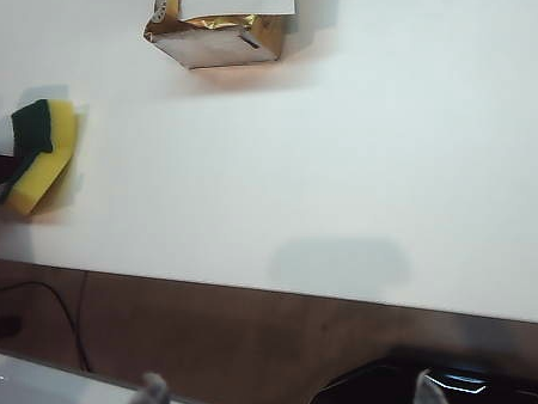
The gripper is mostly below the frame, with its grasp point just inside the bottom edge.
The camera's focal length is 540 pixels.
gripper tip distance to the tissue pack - 14.3 inches
